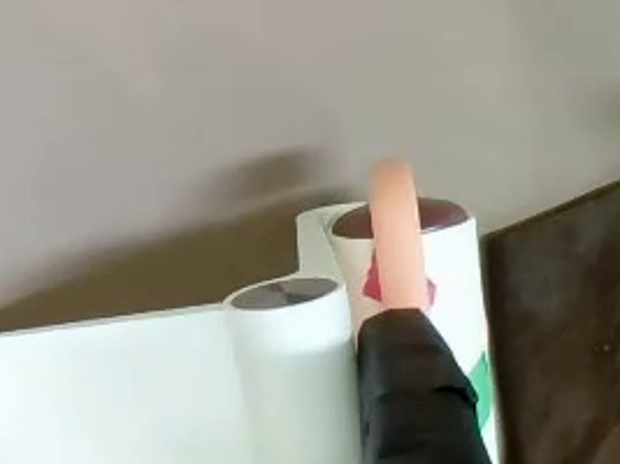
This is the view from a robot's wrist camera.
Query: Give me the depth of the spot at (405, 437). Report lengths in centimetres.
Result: 12.7 centimetres from the camera.
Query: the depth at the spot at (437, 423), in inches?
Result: Its depth is about 5.1 inches.
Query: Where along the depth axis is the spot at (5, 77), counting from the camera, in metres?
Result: 0.211 metres from the camera.
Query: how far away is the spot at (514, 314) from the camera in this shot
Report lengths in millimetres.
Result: Depth: 334 millimetres.
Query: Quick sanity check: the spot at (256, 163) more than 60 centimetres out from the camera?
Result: no
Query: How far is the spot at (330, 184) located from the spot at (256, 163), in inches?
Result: It's about 1.2 inches.
